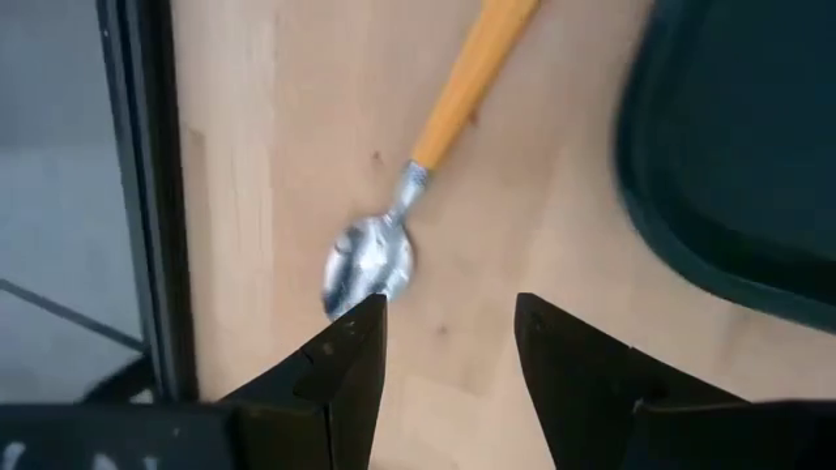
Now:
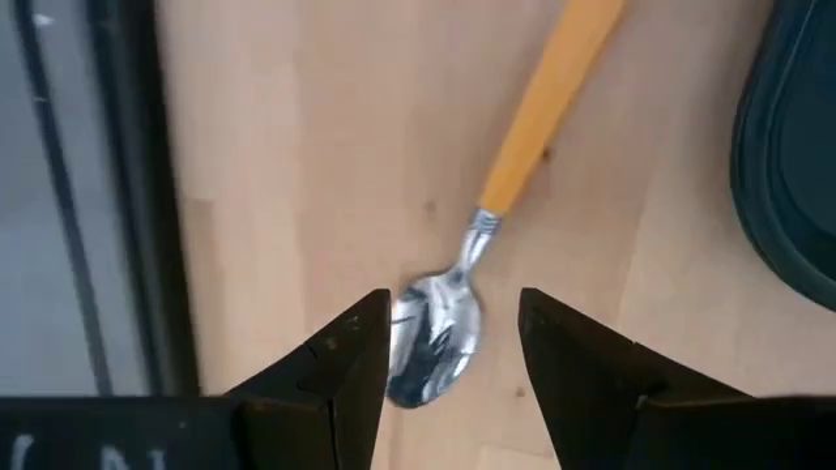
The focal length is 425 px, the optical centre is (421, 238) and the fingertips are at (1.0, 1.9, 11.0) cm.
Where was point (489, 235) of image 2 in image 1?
[422, 185]
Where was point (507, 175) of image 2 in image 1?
[434, 134]
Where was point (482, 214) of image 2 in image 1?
[415, 168]
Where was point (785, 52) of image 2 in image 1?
[661, 49]
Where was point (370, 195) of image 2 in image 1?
[327, 141]
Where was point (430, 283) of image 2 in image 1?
[368, 223]
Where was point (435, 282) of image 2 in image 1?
[373, 222]
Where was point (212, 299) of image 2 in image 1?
[202, 222]
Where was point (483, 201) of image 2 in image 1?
[416, 157]
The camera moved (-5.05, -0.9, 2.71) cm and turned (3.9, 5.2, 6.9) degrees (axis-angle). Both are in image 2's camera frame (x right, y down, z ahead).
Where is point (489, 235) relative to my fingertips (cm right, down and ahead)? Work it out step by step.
Same point in image 1: (422, 185)
Lens distortion: small
Without the rotation = (422, 185) rotated by (-3.9, -5.2, -6.9) degrees = (379, 217)
Disparity in x = 379 - 489 = -110 px
Pixels from centre = 379 - 421 = -42 px
Depth = (focal length * move right - pixels from centre * move ahead) / disparity = (425 * (-5.05) - (-42) * 2.71) / (-110) = (-2146.25 - (-113.82)) / (-110) = -2032.43 / (-110) = 18.5 cm
Right of the camera = (x - centre x) * depth / focal length = (489 - 421) * 18.5 / 425 = 3.0 cm
Down from the camera = (y - centre y) * depth / focal length = (235 - 238) * 18.5 / 425 = -0.1 cm
Offset = (right, down, depth) - fingertips = (3.0, -0.1, 18.5) - (1.0, 1.9, 11.0) = (2.0, -2.0, 7.5) cm
Between the fingers? no
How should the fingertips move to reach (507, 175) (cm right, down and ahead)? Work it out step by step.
Same point in image 1: (434, 134)
Lens distortion: small
Without the rotation = (434, 134) rotated by (-3.9, -5.2, -6.9) degrees = (385, 165)
Disparity in x = 385 - 507 = -122 px
Pixels from centre = 385 - 421 = -36 px
Depth = (focal length * move right - pixels from centre * move ahead) / disparity = (425 * (-5.05) - (-36) * 2.71) / (-122) = (-2146.25 - (-97.56)) / (-122) = -2048.69 / (-122) = 16.8 cm
Right of the camera = (x - centre x) * depth / focal length = (507 - 421) * 16.8 / 425 = 3.4 cm
Down from the camera = (y - centre y) * depth / focal length = (175 - 238) * 16.8 / 425 = -2.5 cm
Offset = (right, down, depth) - fingertips = (3.4, -2.5, 16.8) - (1.0, 1.9, 11.0) = (2.4, -4.4, 5.8) cm
Between the fingers? no
